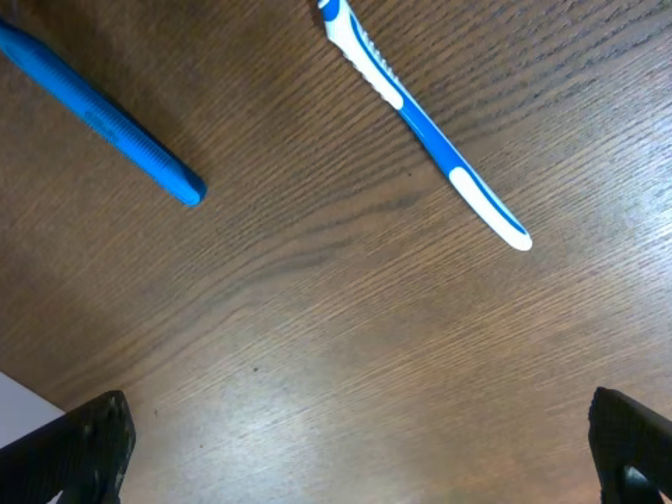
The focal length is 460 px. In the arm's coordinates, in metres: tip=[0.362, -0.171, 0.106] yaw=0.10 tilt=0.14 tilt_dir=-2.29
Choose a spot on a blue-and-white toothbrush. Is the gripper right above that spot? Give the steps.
Blue-and-white toothbrush: at (346, 34)
Where the gripper would land: (378, 198)
Error right in the image ≈ -0.013 m
Error up in the image ≈ 0.065 m
Image right, in the arm's axes = (cos(yaw), sin(yaw)) = (cos(0.10), sin(0.10)) = (0.995, 0.100)
Image up, in the arm's axes = (-sin(yaw), cos(yaw)) = (-0.100, 0.995)
Move = error right × image right + error up × image up = -0.013 × (0.995, 0.100) + 0.065 × (-0.100, 0.995) = (-0.019, 0.063) m
Target = tip + move = (0.362, -0.171) + (-0.019, 0.063) = (0.343, -0.108) m
Length of the move = √((-0.019)² + 0.063²) = 0.066 m
Lined up (within 0.02 m)? 0.066 ≥ 0.02, so no
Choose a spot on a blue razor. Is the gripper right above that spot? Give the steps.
Blue razor: at (53, 74)
Where the gripper would land: (378, 198)
Error right in the image ≈ -0.120 m
Error up in the image ≈ 0.051 m
Image right, in the arm's axes = (cos(yaw), sin(yaw)) = (cos(0.10), sin(0.10)) = (0.995, 0.100)
Image up, in the arm's axes = (-sin(yaw), cos(yaw)) = (-0.100, 0.995)
Move = error right × image right + error up × image up = -0.120 × (0.995, 0.100) + 0.051 × (-0.100, 0.995) = (-0.124, 0.039) m
Target = tip + move = (0.362, -0.171) + (-0.124, 0.039) = (0.238, -0.132) m
Length of the move = √((-0.124)² + 0.039²) = 0.130 m
Lined up (within 0.02 m)? 0.130 ≥ 0.02, so no
